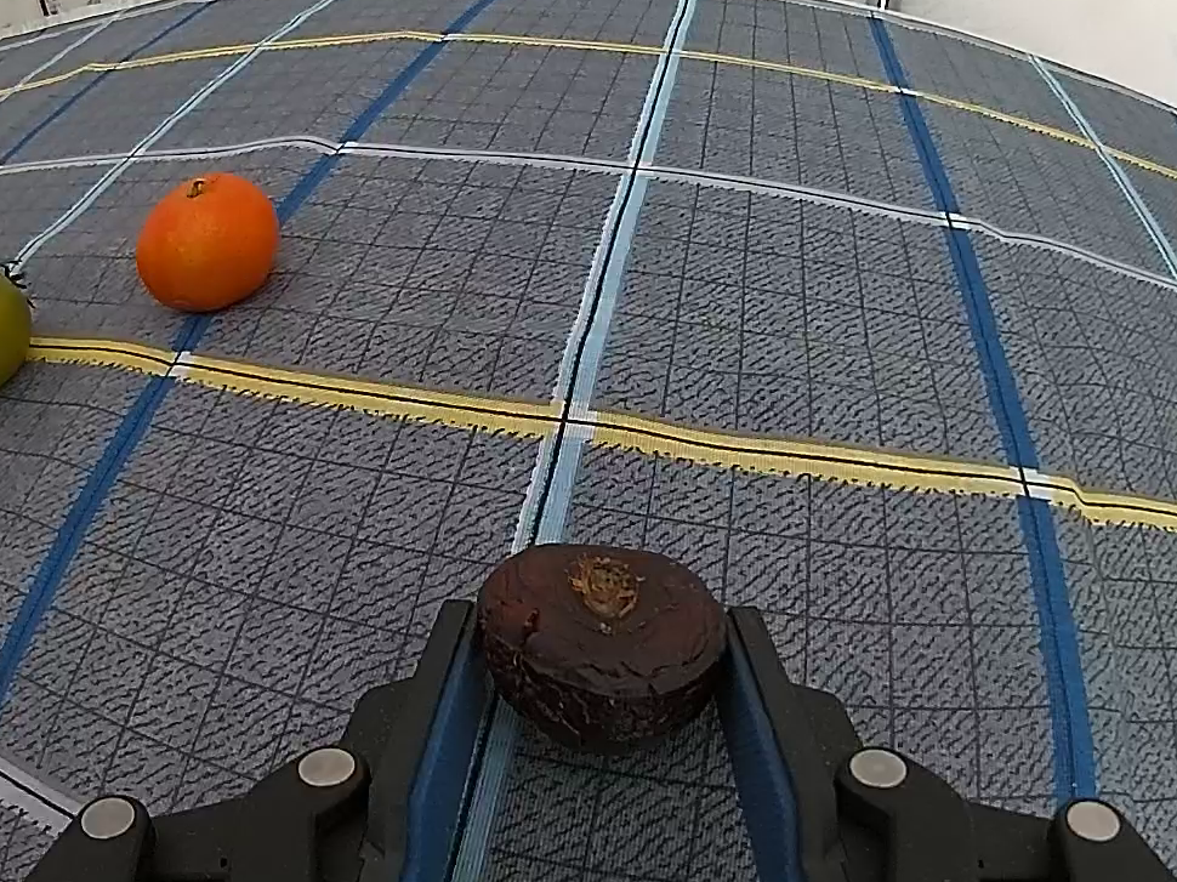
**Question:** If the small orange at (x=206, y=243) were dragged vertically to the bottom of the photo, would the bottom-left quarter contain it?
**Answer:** yes

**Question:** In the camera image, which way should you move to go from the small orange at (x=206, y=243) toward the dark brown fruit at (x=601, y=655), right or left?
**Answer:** right

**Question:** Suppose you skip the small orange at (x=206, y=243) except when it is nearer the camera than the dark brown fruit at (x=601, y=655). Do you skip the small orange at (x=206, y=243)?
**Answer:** yes

